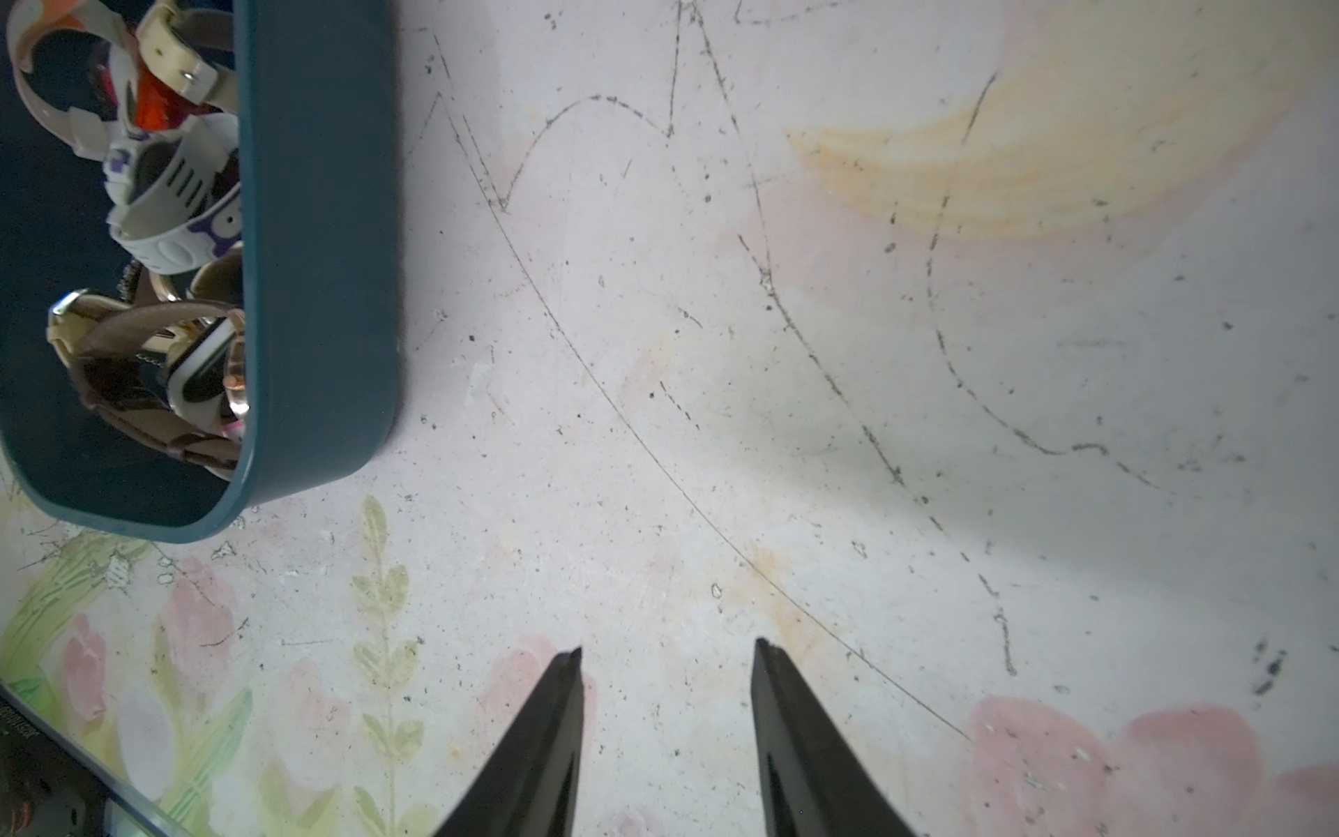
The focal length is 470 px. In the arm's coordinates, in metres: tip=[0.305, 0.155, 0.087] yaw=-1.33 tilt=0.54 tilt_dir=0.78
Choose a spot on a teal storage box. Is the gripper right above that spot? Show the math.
Teal storage box: at (314, 47)
Going straight down, the gripper lands at: (727, 562)
Gap right in the image ≈ -0.130 m
Gap up in the image ≈ 0.162 m
Image right, in the arm's axes = (cos(yaw), sin(yaw)) = (cos(-1.33), sin(-1.33)) = (0.238, -0.971)
Image up, in the arm's axes = (-sin(yaw), cos(yaw)) = (0.971, 0.238)
Move = gap right · image right + gap up · image up = -0.130 · (0.238, -0.971) + 0.162 · (0.971, 0.238) = (0.126, 0.165) m
Goal = tip + move = (0.305, 0.155) + (0.126, 0.165) = (0.431, 0.320) m
Length of the move = √(0.126² + 0.165²) = 0.208 m
Lined up (within 0.02 m)? 0.208 ≥ 0.02, so no
